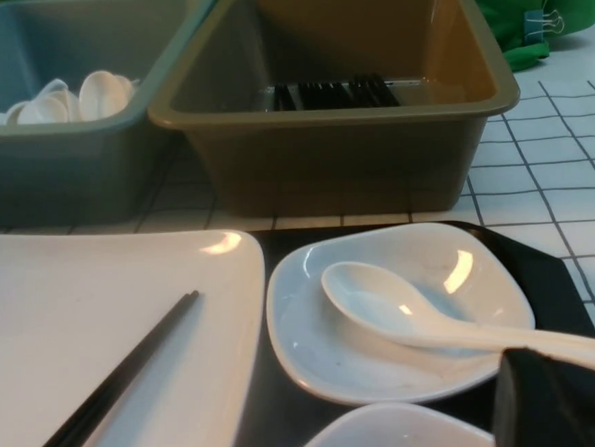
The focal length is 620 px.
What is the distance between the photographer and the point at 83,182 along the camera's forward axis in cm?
43.4

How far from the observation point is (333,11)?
0.60 m

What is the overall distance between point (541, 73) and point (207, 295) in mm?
443

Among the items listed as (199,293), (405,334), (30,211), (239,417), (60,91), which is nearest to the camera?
(239,417)

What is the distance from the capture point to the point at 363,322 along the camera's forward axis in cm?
33.9

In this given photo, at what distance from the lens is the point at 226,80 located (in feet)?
1.77

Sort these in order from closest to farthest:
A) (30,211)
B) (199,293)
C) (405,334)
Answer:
(405,334) → (199,293) → (30,211)

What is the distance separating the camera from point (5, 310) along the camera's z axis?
38.8cm

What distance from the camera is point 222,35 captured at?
54.7 centimetres

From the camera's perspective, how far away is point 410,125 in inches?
14.80

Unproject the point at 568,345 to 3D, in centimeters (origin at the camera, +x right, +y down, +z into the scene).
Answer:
(12.2, 5.5, 26.9)

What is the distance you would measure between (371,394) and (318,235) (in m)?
0.15

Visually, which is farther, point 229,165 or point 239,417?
point 229,165

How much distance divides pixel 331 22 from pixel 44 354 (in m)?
0.41

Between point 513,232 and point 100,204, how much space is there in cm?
28.6

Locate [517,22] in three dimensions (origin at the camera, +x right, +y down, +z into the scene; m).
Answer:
(0.222, -0.203, 0.613)

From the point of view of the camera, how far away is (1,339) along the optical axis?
370 mm

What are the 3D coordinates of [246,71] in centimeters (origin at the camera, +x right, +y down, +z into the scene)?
(-4.8, -14.5, 60.3)

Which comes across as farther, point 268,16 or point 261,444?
point 268,16

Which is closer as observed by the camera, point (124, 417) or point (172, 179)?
point (124, 417)

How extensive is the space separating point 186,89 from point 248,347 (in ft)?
0.65

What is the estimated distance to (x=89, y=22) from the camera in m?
0.64

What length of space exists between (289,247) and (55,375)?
0.15 metres
